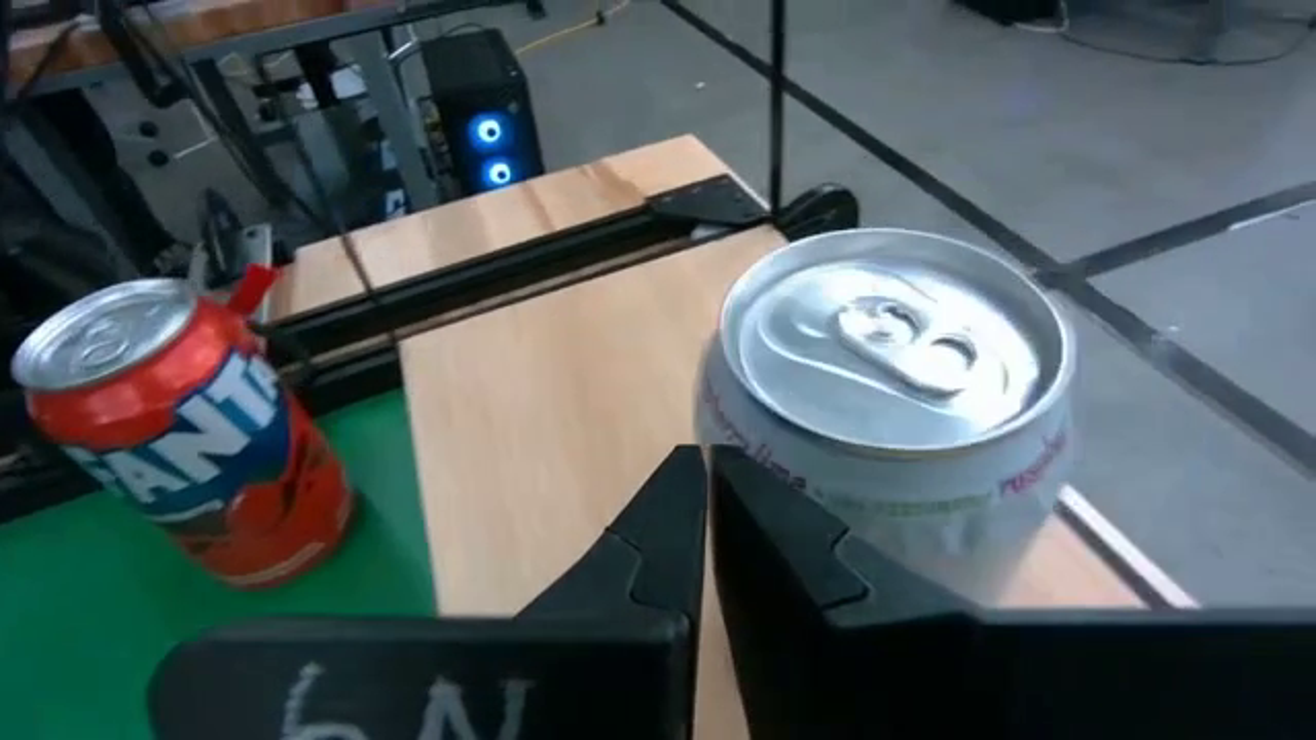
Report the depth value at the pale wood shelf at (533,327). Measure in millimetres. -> Depth: 309 mm.
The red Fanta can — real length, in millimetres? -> Somewhere around 125 mm.
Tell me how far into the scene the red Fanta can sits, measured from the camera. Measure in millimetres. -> The camera is 212 mm from the red Fanta can.
